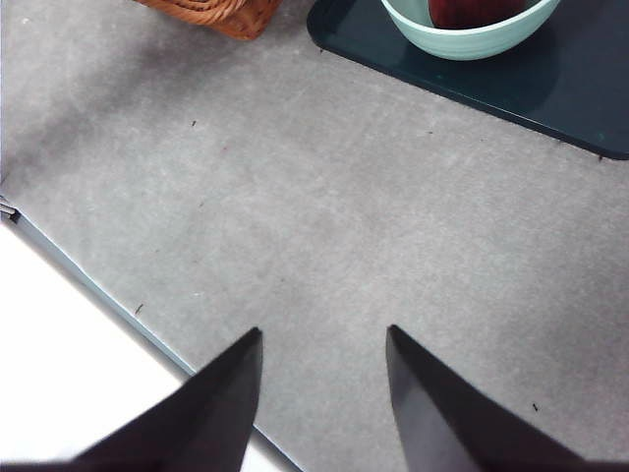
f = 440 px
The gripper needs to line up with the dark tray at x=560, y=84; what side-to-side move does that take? Right: 15.1 cm
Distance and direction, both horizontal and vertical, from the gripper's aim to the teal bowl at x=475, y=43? Right: 8.9 cm and up: 8.2 cm
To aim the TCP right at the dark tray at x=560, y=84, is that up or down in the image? Up
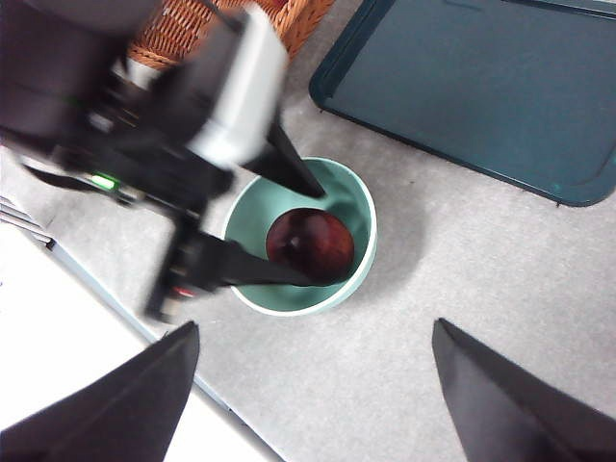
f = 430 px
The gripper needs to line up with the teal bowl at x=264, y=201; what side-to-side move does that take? Left: 4.2 cm
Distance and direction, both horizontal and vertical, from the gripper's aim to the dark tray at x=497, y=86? Right: 14.4 cm and up: 5.3 cm
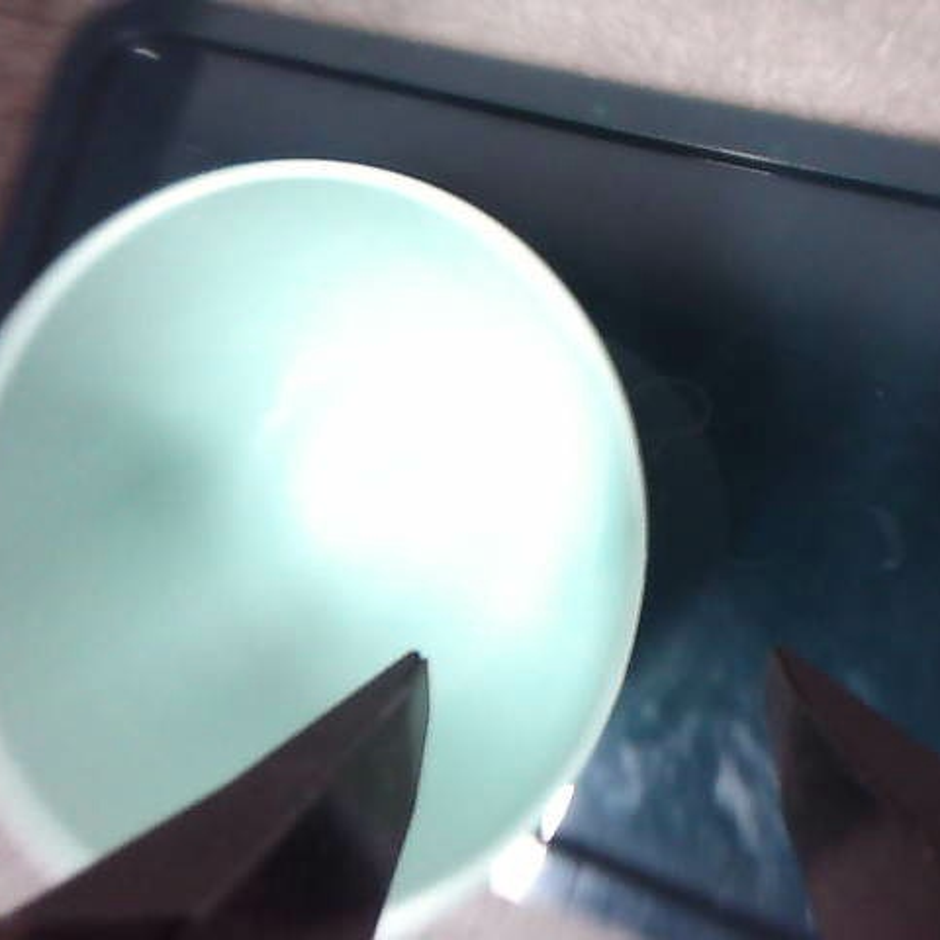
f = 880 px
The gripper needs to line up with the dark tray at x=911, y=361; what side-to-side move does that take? Right: 6.1 cm
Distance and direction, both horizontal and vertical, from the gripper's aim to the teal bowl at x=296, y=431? Left: 6.6 cm and up: 0.9 cm
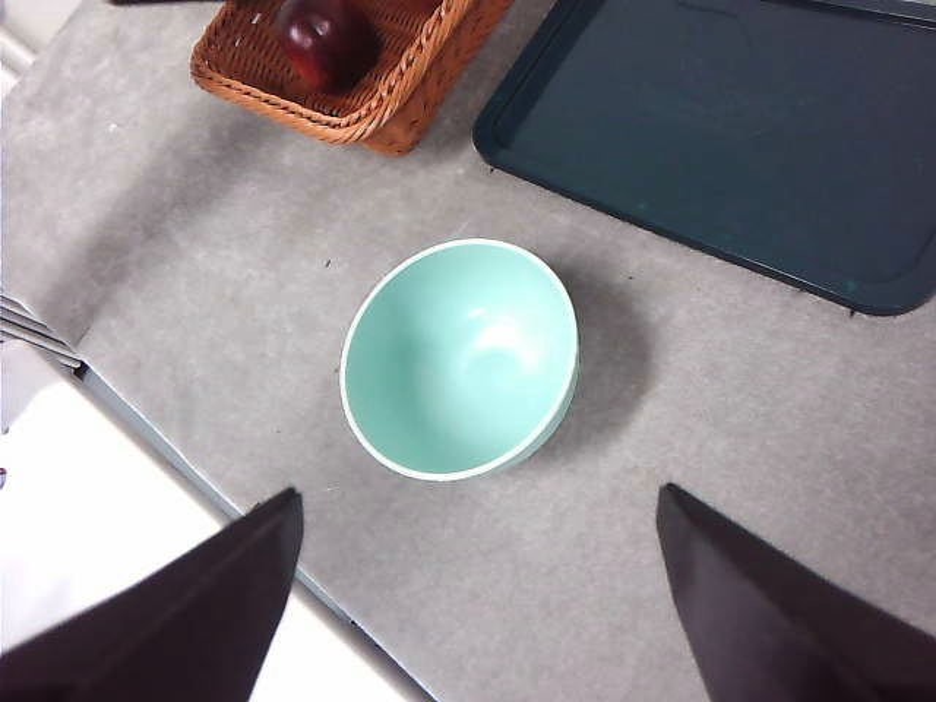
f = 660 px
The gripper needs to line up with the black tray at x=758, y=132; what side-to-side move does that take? Right: 14.5 cm
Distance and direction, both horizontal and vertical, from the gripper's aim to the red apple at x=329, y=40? Left: 10.0 cm and up: 10.4 cm
